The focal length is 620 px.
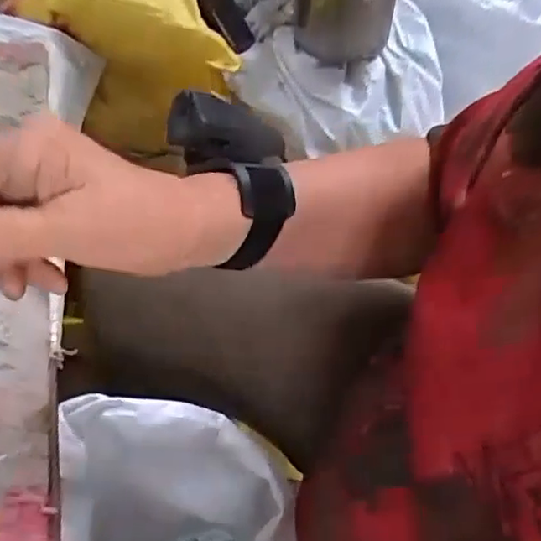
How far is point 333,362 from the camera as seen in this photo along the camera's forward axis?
525 mm

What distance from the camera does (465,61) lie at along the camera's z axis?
1123 millimetres

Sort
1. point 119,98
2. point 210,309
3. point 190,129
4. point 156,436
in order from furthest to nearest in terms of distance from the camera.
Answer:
point 119,98
point 210,309
point 156,436
point 190,129

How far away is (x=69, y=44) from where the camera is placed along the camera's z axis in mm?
618

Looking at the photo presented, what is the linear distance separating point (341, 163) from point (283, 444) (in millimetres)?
261

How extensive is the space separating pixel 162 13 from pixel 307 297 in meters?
0.311

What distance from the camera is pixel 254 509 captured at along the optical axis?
1.711 feet

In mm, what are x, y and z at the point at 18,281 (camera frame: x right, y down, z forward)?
(-122, 6, 300)

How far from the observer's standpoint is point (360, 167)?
387 mm

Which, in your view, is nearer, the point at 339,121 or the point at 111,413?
the point at 111,413

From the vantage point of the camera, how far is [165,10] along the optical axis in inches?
23.87

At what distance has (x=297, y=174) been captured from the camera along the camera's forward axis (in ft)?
1.236

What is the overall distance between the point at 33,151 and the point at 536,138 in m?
0.215

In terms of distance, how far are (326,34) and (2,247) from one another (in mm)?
715

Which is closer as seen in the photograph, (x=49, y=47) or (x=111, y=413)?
(x=111, y=413)

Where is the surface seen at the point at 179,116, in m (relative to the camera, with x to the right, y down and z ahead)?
(-0.049, -0.083, 0.343)

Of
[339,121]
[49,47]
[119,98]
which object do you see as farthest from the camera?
[339,121]

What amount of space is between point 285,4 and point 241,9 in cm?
6.8

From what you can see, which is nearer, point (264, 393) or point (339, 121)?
point (264, 393)

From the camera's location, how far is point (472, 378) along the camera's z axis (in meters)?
0.249

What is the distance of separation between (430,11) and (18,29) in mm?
705

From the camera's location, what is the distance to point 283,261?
1.274 feet

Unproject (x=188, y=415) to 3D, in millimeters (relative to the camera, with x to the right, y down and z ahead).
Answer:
(-61, 108, 452)
